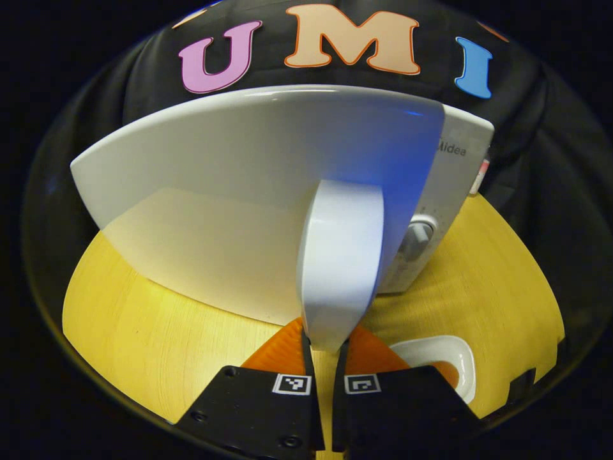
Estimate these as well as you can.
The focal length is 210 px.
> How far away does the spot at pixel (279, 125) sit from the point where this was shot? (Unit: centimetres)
Its depth is about 6.1 centimetres.
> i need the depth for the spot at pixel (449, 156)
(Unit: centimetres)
9.7 centimetres, roughly.
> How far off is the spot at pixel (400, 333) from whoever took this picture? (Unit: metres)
That's 0.190 metres.
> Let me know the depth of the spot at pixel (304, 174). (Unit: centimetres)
Close to 7.4 centimetres.
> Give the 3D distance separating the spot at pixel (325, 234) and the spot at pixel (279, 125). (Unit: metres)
~0.045 metres
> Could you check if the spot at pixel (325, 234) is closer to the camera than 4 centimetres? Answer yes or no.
no
